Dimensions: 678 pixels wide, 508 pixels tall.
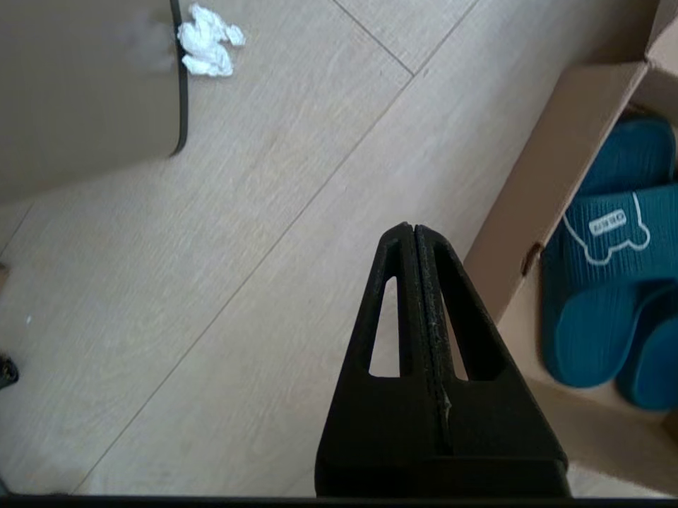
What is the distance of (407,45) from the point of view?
1.378 ft

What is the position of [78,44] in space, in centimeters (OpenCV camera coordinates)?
(-15.6, -12.6, 28.7)

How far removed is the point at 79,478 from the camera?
22.85 inches

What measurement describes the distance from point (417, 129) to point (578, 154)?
6.20 inches

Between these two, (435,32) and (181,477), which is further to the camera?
(181,477)

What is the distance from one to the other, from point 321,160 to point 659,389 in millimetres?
457

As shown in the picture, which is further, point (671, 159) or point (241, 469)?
point (241, 469)

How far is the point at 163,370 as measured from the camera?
530 millimetres

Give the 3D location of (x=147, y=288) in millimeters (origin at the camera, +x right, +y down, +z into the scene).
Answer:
(-203, 37, 501)

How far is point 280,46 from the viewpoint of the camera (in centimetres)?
42.6

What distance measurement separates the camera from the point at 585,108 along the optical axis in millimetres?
350

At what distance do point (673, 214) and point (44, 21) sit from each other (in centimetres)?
48.9

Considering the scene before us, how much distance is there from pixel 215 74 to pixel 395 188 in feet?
0.655

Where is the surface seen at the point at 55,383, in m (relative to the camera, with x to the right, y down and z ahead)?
(-0.321, 0.148, 0.540)

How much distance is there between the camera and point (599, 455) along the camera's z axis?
1.363 feet

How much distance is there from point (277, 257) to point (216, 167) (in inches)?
4.26

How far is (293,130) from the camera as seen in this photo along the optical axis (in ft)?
1.472

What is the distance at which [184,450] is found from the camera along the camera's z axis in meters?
0.562

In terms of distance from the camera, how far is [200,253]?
1.602 ft

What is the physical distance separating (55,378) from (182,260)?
0.697 feet
